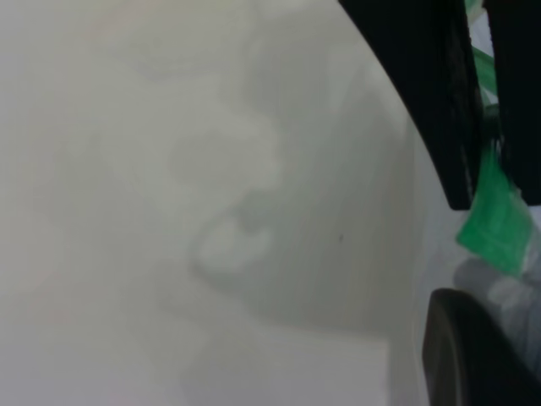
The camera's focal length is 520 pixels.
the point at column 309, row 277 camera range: 29.2 cm
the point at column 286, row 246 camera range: 30.2 cm
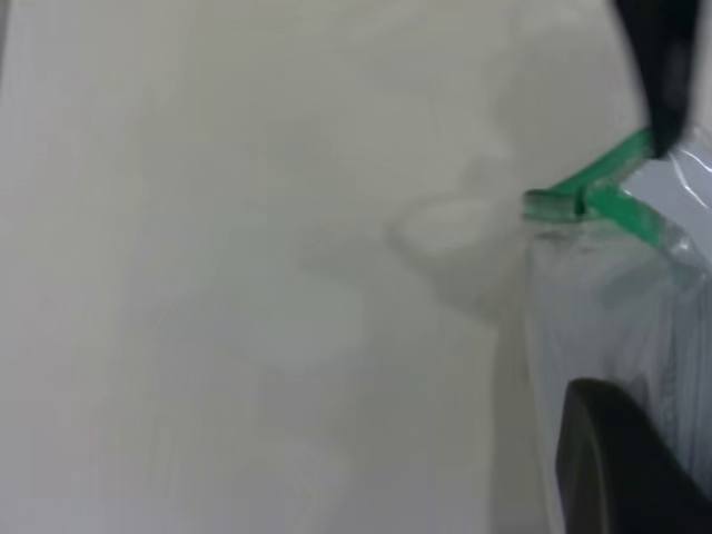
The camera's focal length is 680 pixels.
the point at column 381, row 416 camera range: 31.7 cm
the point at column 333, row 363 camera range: 33.6 cm
